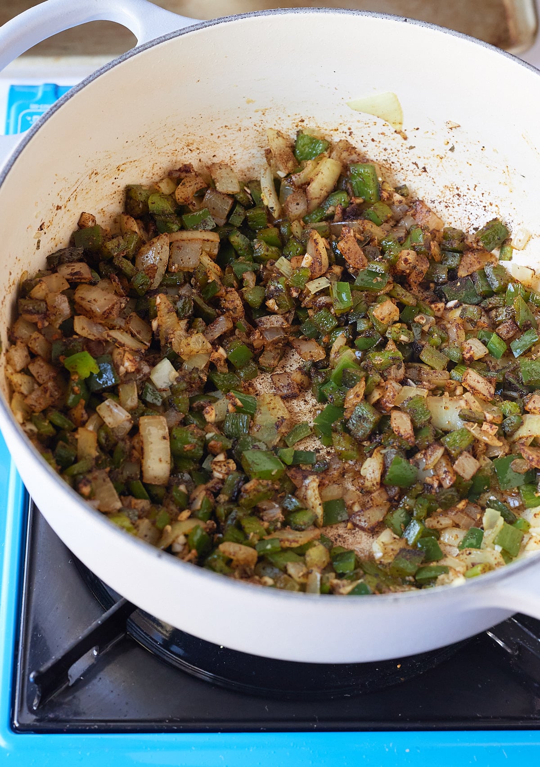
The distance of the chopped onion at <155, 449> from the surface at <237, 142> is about 0.185 m.
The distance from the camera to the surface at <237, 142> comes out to 0.549 m.
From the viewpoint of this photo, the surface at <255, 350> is 0.528 m away.
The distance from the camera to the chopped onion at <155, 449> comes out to 0.468 m.
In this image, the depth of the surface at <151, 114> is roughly 0.512 m.
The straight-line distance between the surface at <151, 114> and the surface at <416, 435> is 0.211 m.
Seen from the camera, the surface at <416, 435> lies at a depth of 0.499 m.
